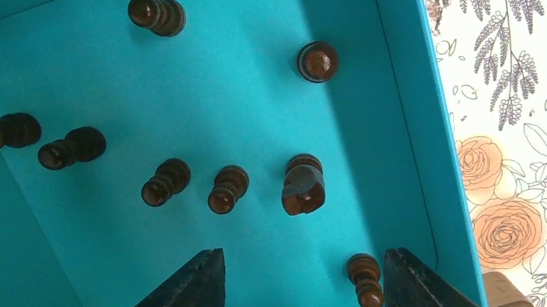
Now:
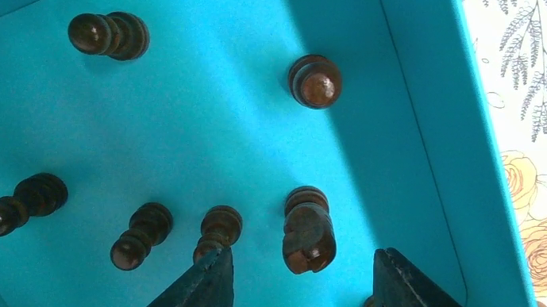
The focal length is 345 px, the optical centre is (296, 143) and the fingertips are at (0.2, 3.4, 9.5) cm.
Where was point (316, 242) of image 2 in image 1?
[309, 189]
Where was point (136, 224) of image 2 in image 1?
[161, 173]
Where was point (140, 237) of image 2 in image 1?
[166, 181]
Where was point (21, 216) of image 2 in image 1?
[72, 157]
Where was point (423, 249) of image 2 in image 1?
[401, 216]
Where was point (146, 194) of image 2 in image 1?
[171, 151]
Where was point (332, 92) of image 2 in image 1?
[328, 66]
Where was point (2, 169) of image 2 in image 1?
[55, 120]
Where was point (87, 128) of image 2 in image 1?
[129, 91]
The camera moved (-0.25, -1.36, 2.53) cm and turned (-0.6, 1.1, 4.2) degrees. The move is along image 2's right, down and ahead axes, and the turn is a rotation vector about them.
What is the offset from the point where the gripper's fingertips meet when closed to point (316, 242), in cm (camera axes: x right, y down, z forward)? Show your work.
In image 1: (309, 189)
Lens distortion: small
Without the rotation = (309, 189) rotated by (0.6, -1.1, -4.2) degrees = (306, 184)
Parallax in y = 184 - 242 = -58 px
Pixels from centre = 184 - 143 = 41 px
Depth = (focal length * move down - pixels from centre * move ahead) / parallax = (345 * (-1.36) - 41 * 2.53) / (-58) = (-469.2 - 103.73) / (-58) = -572.93 / (-58) = 9.9 cm
Right of the camera = (x - centre x) * depth / focal length = (316 - 296) * 9.9 / 345 = 0.6 cm
Down from the camera = (y - centre y) * depth / focal length = (242 - 143) * 9.9 / 345 = 2.8 cm
From the fingertips = (right, down, depth) - fingertips = (0.6, 2.8, 9.9) - (0.2, 3.4, 9.5) = (0.4, -0.6, 0.4) cm
Between the fingers? maybe
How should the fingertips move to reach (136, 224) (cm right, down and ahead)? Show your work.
In image 1: (161, 173)
Lens distortion: small
Without the rotation = (161, 173) rotated by (0.6, -1.1, -4.2) degrees = (156, 180)
Parallax in y = 180 - 224 = -44 px
Pixels from centre = 180 - 143 = 37 px
Depth = (focal length * move down - pixels from centre * move ahead) / parallax = (345 * (-1.36) - 37 * 2.53) / (-44) = (-469.2 - 93.61) / (-44) = -562.81 / (-44) = 12.8 cm
Right of the camera = (x - centre x) * depth / focal length = (136 - 296) * 12.8 / 345 = -5.9 cm
Down from the camera = (y - centre y) * depth / focal length = (224 - 143) * 12.8 / 345 = 3.0 cm
From the fingertips = (right, down, depth) - fingertips = (-5.9, 3.0, 12.8) - (0.2, 3.4, 9.5) = (-6.1, -0.4, 3.3) cm
Between the fingers? no
